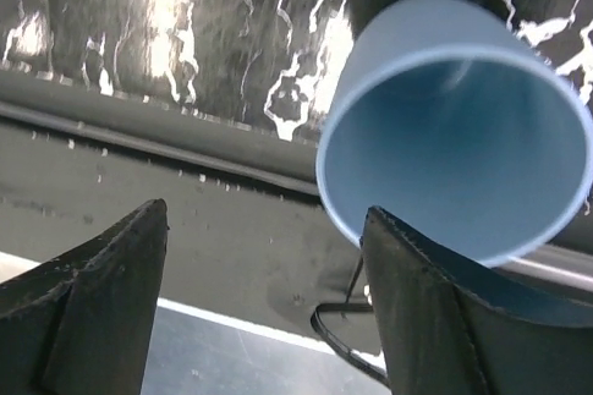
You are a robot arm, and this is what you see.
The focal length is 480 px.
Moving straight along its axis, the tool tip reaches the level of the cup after 6 cm.
